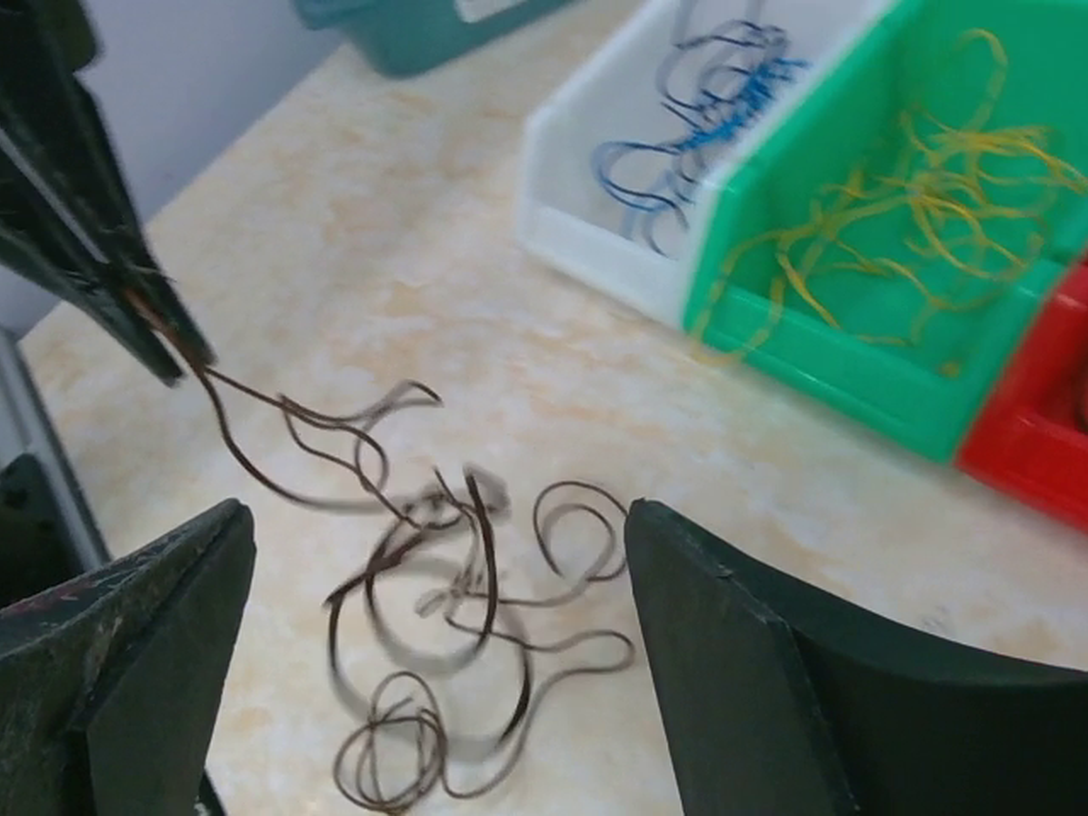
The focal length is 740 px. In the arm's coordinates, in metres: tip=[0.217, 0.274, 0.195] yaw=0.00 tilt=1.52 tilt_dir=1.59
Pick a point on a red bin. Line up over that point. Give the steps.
Red bin: at (1083, 478)
Going straight down, the gripper lands at: (634, 727)
Gap right in the image ≈ 0.160 m
Gap up in the image ≈ 0.048 m
Image right, in the arm's axes = (cos(yaw), sin(yaw)) = (cos(0.00), sin(0.00)) = (1.000, 0.000)
Image up, in the arm's axes = (-sin(yaw), cos(yaw)) = (0.000, 1.000)
Move = gap right · image right + gap up · image up = 0.160 · (1.000, 0.000) + 0.048 · (0.000, 1.000) = (0.160, 0.048) m
Target = tip + move = (0.217, 0.274) + (0.160, 0.048) = (0.377, 0.322) m
Length of the move = √(0.160² + 0.048²) = 0.167 m
Already lined up (within 0.02 m)? 0.167 ≥ 0.02, so no
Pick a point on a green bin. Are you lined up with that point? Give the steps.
Green bin: at (828, 366)
Going straight down, the gripper lands at: (634, 727)
Gap right in the image ≈ 0.103 m
Gap up in the image ≈ 0.113 m
Image right, in the arm's axes = (cos(yaw), sin(yaw)) = (cos(0.00), sin(0.00)) = (1.000, 0.000)
Image up, in the arm's axes = (-sin(yaw), cos(yaw)) = (0.000, 1.000)
Move = gap right · image right + gap up · image up = 0.103 · (1.000, 0.000) + 0.113 · (0.000, 1.000) = (0.103, 0.113) m
Target = tip + move = (0.217, 0.274) + (0.103, 0.113) = (0.320, 0.387) m
Length of the move = √(0.103² + 0.113²) = 0.153 m
Lined up (within 0.02 m)? 0.153 ≥ 0.02, so no
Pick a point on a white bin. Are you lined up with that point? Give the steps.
White bin: at (594, 238)
Going straight down, the gripper lands at: (634, 727)
Gap right in the image ≈ 0.023 m (measured in the arm's xy plane; from this camera angle, the point appears left of the landing spot)
Gap up in the image ≈ 0.217 m
Image right, in the arm's axes = (cos(yaw), sin(yaw)) = (cos(0.00), sin(0.00)) = (1.000, 0.000)
Image up, in the arm's axes = (-sin(yaw), cos(yaw)) = (0.000, 1.000)
Move = gap right · image right + gap up · image up = 0.023 · (1.000, 0.000) + 0.217 · (0.000, 1.000) = (0.023, 0.217) m
Target = tip + move = (0.217, 0.274) + (0.023, 0.217) = (0.240, 0.491) m
Length of the move = √(0.023² + 0.217²) = 0.218 m
Lined up (within 0.02 m)? 0.218 ≥ 0.02, so no
